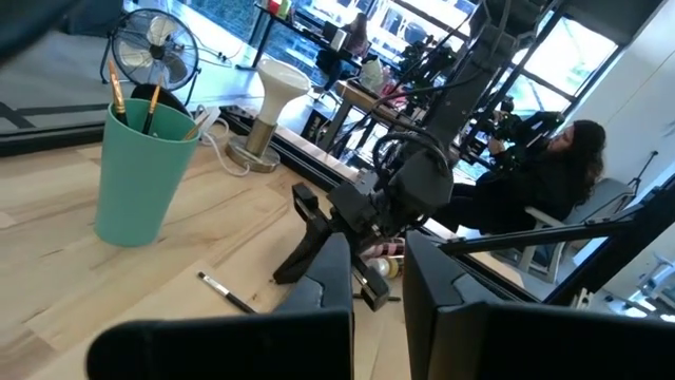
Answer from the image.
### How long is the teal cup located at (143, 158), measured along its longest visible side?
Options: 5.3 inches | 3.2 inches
5.3 inches

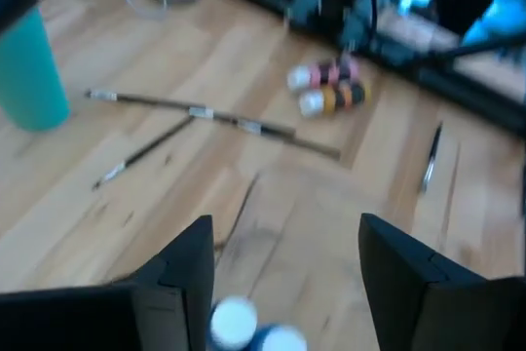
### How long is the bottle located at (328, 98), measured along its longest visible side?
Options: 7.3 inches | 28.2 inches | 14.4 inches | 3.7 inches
3.7 inches

